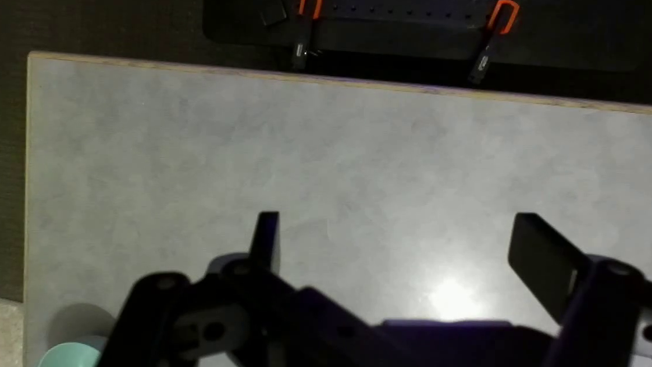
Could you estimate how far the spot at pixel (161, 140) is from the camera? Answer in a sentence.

The depth is 64.0 centimetres.

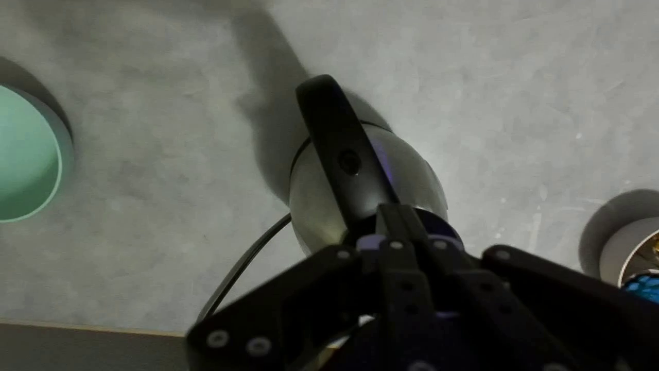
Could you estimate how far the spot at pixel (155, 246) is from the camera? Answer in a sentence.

The depth is 49.5 centimetres.

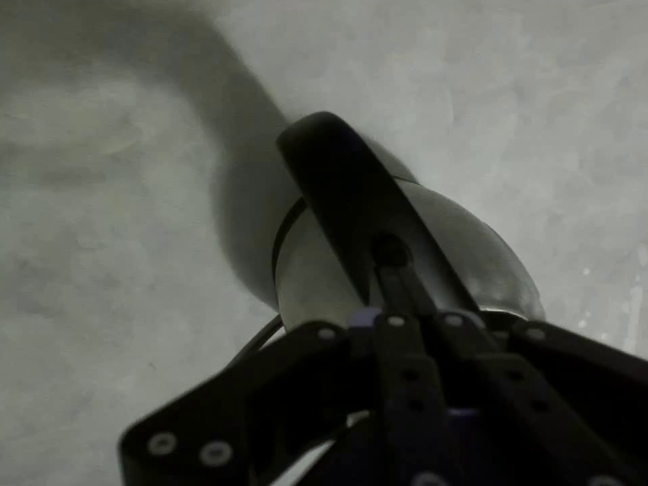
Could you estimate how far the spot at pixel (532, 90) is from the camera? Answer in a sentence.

The depth is 42.0 centimetres.

